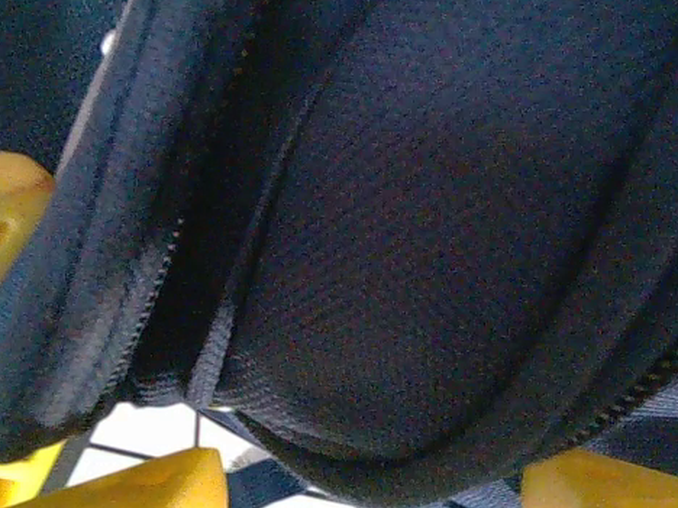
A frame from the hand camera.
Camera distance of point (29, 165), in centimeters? 9.6
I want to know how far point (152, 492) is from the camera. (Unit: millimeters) 74
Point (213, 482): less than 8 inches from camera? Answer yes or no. yes
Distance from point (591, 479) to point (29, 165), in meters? 0.098
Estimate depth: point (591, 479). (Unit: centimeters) 7.3
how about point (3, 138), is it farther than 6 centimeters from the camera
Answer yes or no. yes
